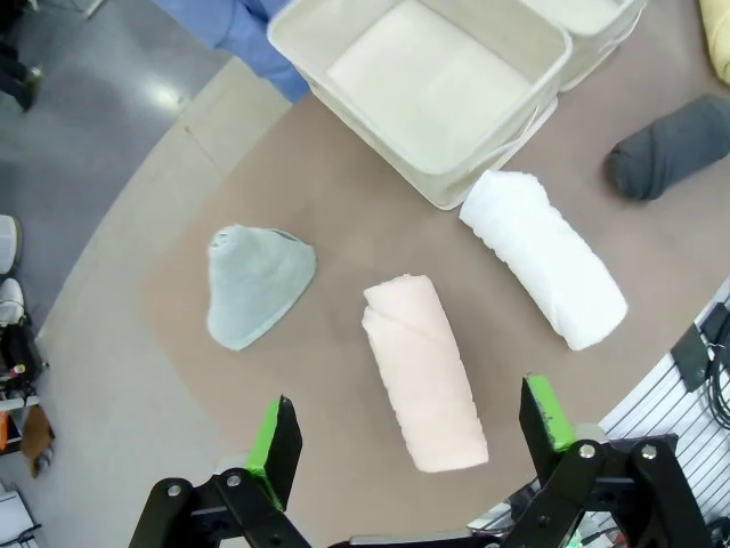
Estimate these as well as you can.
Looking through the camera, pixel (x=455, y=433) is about 42.0 cm away.
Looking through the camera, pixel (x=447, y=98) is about 48.9 cm away.
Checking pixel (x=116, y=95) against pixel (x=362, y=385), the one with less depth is pixel (x=362, y=385).
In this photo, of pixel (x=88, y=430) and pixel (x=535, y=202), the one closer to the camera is pixel (x=535, y=202).
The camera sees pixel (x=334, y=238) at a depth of 53.3 cm.
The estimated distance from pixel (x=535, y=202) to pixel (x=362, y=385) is 30.6 cm.
